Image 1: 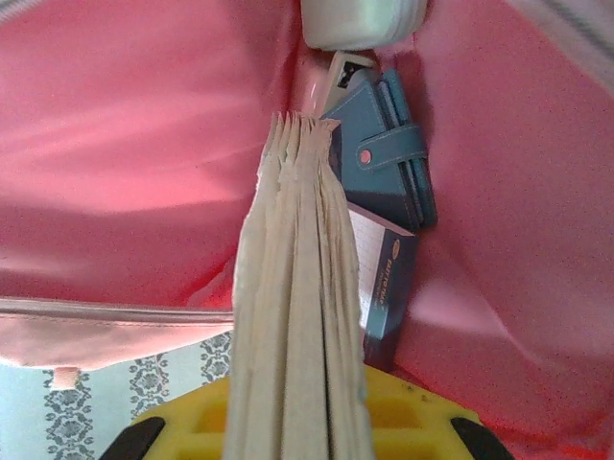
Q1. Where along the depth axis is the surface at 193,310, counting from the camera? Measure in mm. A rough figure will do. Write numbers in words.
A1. Two hundred fifty-three millimetres

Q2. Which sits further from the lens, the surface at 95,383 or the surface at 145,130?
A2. The surface at 95,383

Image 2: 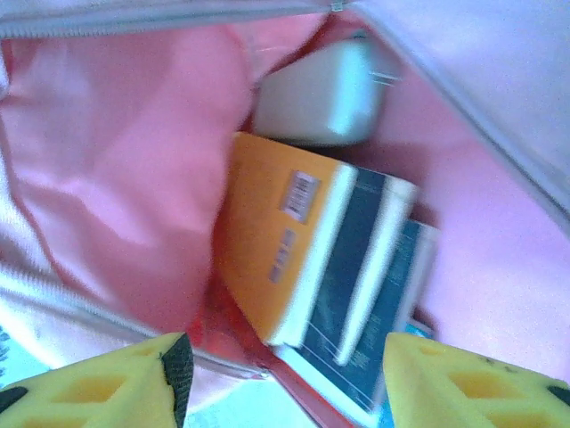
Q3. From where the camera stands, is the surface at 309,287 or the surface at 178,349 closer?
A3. The surface at 178,349

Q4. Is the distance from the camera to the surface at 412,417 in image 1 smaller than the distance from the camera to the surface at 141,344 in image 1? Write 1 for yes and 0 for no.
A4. 1

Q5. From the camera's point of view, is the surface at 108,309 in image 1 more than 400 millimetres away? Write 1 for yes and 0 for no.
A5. 0

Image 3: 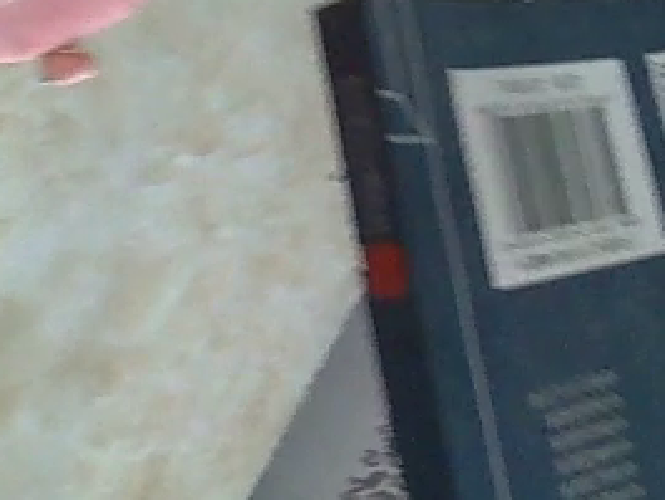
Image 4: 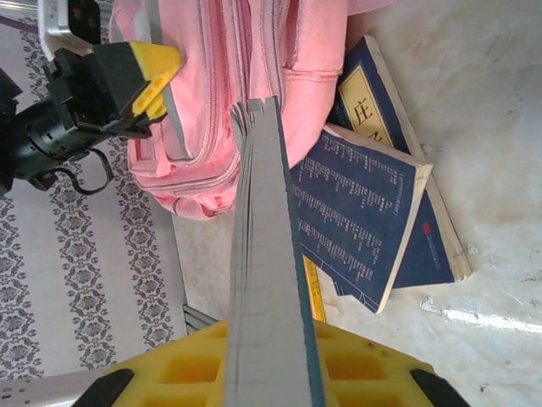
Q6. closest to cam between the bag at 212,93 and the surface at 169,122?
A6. The bag at 212,93

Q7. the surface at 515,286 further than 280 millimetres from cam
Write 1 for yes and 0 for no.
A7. 0

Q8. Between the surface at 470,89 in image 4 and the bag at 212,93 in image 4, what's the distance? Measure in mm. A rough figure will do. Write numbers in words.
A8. One hundred eighty-four millimetres

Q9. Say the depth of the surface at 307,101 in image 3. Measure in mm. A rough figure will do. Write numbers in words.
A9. Five hundred seven millimetres

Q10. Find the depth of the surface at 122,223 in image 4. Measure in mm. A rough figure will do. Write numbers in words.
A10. Seven hundred eighty-three millimetres

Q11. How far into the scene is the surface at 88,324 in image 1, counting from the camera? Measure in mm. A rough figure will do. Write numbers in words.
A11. Two hundred five millimetres

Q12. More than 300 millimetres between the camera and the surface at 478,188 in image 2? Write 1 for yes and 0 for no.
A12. 0

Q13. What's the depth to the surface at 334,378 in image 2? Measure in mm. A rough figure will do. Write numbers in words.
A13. Two hundred fifty-one millimetres

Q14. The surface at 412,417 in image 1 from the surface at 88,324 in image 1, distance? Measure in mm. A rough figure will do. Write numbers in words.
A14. One hundred ninety-four millimetres

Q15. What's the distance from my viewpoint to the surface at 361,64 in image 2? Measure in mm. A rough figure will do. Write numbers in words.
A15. Two hundred thirty-seven millimetres

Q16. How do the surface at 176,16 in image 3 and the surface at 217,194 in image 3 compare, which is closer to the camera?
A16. The surface at 176,16 in image 3

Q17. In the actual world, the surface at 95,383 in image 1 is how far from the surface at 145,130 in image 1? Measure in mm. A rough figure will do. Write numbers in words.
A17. Five hundred ninety-five millimetres

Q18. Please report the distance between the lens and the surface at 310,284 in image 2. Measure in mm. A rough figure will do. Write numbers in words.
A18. Two hundred fifty-seven millimetres

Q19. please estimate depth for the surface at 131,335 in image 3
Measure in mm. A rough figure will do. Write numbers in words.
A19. Four hundred fifty-nine millimetres

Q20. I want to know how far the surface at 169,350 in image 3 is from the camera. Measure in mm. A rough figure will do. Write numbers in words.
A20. Five hundred millimetres

